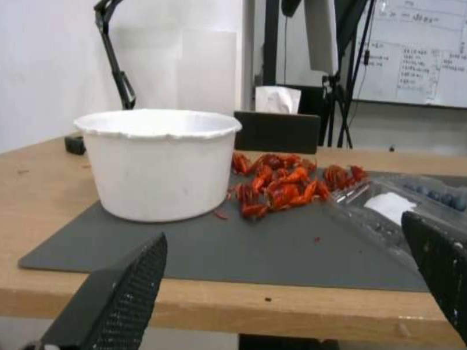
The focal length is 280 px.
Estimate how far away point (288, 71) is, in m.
2.649
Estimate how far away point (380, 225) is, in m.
0.353
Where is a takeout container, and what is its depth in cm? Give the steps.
Location: (161, 161)
Edges: (91, 165), (230, 165)
Apparent size = 230 - 91 = 139 px
Real size ≈ 18.0 cm
Depth = focal length * real size / apparent size = 280 * 18.0 / 139 = 36.3 cm
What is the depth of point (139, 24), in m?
0.801
